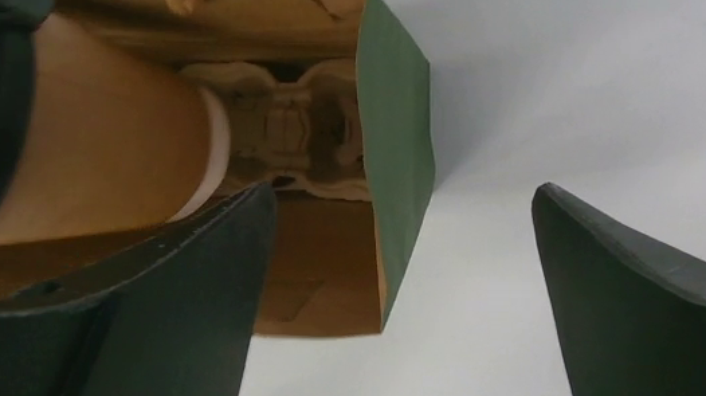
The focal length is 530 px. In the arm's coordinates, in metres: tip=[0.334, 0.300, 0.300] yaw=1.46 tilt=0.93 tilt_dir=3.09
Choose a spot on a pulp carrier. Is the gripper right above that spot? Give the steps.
Pulp carrier: pixel (294, 129)
Spot straight below the gripper: (437, 167)
Offset right in the image ≈ -0.115 m
Offset up in the image ≈ 0.031 m
Image right, in the arm's axes = (cos(yaw), sin(yaw)) = (cos(1.46), sin(1.46)) = (0.111, 0.994)
Image up, in the arm's axes = (-sin(yaw), cos(yaw)) = (-0.994, 0.111)
Move = offset right × image right + offset up × image up = -0.115 × (0.111, 0.994) + 0.031 × (-0.994, 0.111) = (-0.044, -0.111) m
Goal = tip + move = (0.334, 0.300) + (-0.044, -0.111) = (0.290, 0.189) m
Distance to move = √((-0.044)² + (-0.111)²) = 0.119 m
Lined up (within 0.02 m)? 0.119 ≥ 0.02, so no
